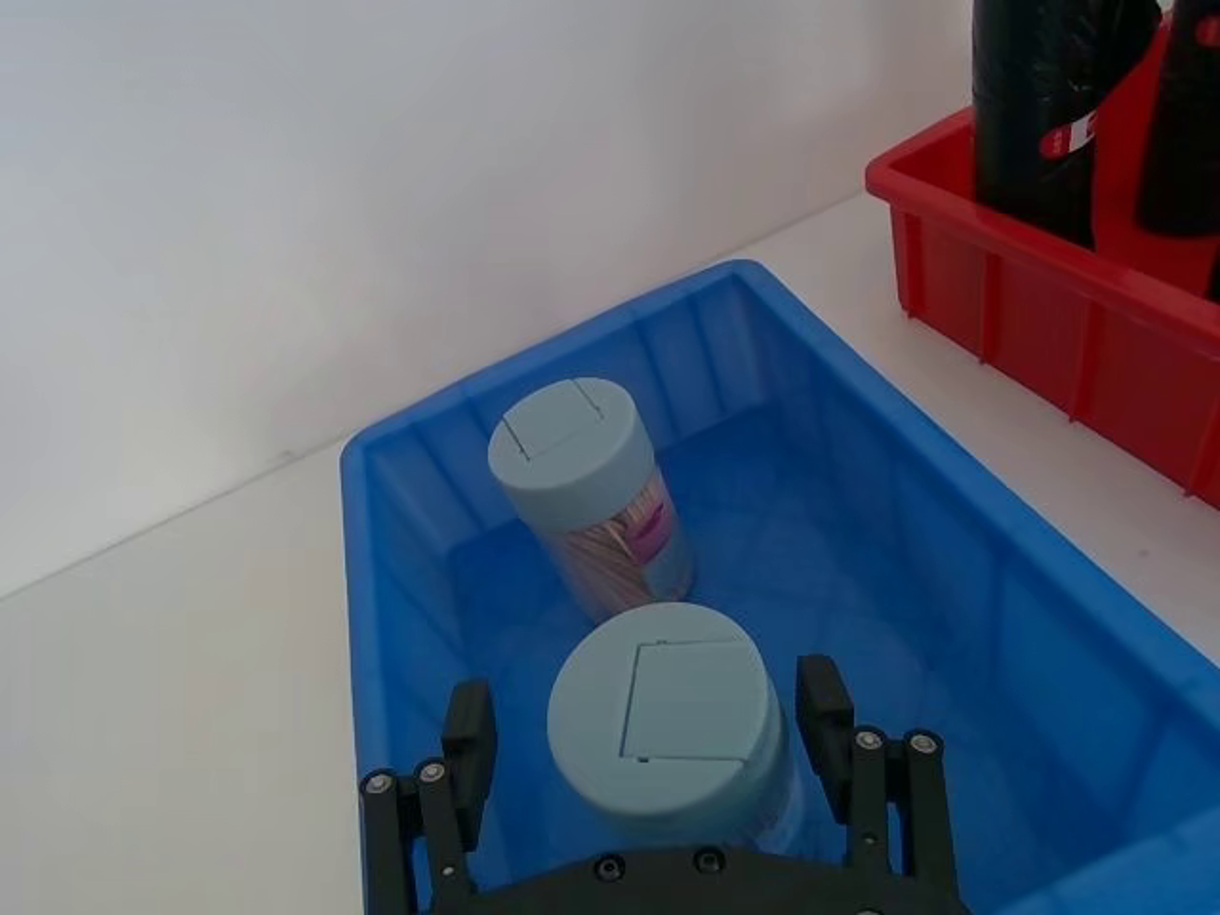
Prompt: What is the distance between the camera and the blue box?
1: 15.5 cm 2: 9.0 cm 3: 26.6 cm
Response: 3

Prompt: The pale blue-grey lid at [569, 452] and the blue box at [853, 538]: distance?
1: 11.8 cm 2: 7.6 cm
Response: 1

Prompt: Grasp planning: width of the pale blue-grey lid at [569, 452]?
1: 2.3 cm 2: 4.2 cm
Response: 2

